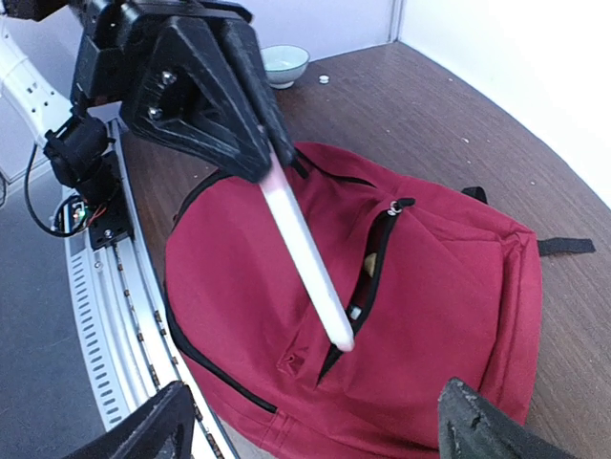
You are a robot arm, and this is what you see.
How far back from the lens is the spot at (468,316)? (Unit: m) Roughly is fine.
0.29
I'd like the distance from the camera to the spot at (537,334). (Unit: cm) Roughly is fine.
26
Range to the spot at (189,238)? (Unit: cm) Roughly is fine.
32
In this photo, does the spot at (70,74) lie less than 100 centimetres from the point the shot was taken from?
Yes
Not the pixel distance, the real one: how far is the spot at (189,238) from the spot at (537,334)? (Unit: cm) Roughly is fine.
37
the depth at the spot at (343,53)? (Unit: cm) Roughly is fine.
68
